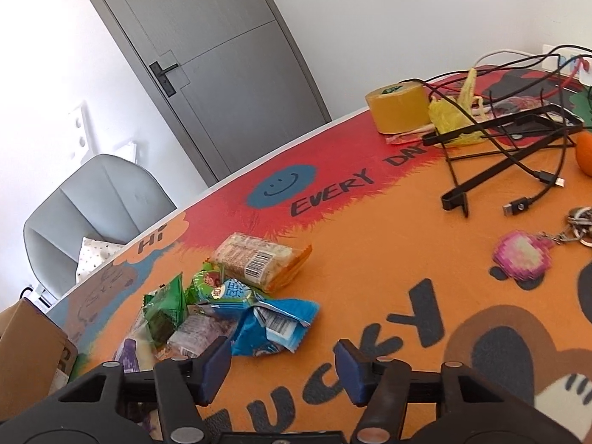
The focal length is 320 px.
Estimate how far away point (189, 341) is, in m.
0.215
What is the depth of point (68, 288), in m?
0.748
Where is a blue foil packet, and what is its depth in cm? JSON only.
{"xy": [273, 326], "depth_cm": 18.6}
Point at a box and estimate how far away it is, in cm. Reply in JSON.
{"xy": [23, 356], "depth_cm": 23.8}
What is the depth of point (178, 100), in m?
1.541
